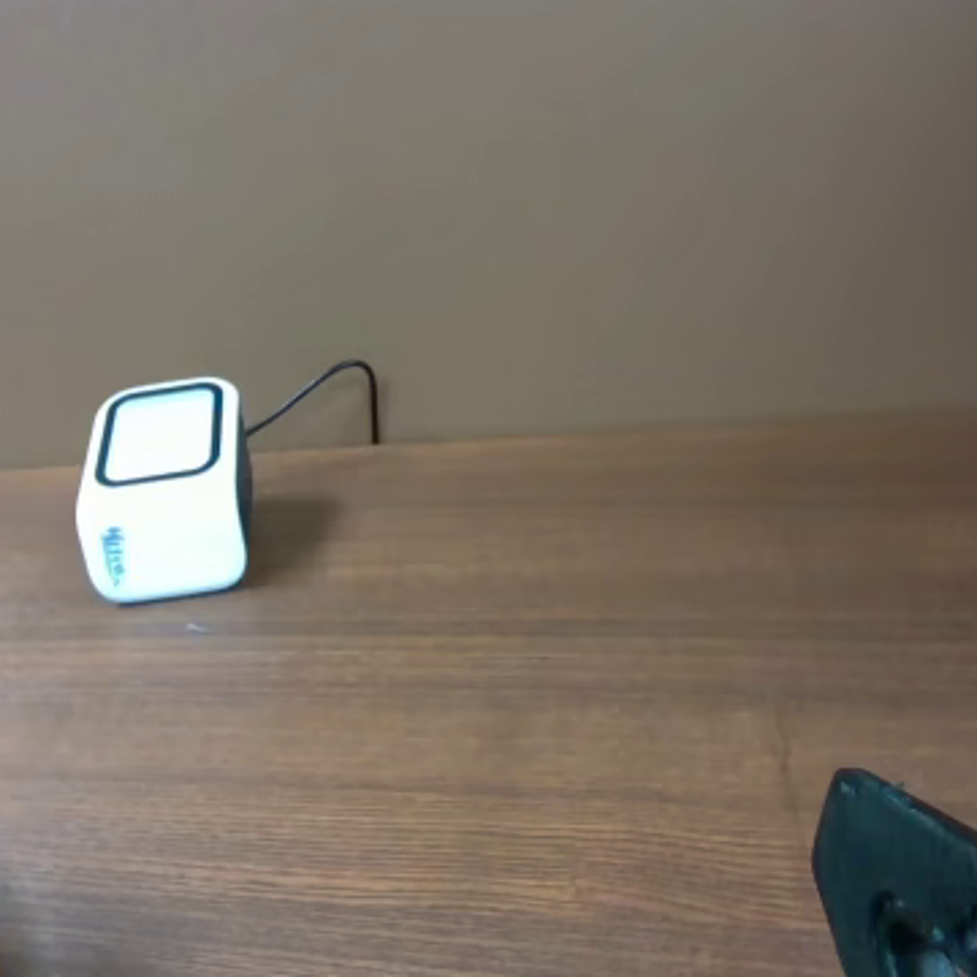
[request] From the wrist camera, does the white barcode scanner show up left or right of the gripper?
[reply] Left for the white barcode scanner.
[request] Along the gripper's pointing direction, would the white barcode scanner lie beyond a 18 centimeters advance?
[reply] Yes
